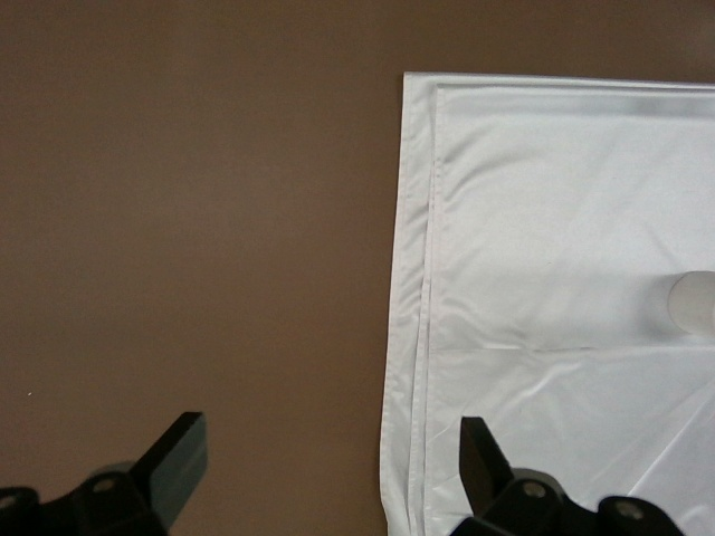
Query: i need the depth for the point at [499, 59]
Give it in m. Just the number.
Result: 0.562
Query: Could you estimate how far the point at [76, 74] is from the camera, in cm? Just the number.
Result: 57.1
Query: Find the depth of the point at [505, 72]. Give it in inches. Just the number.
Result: 22.2
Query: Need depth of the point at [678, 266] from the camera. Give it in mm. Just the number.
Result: 586
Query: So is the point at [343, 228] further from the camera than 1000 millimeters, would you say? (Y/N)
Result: N
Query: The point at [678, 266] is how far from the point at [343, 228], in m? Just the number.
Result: 0.460
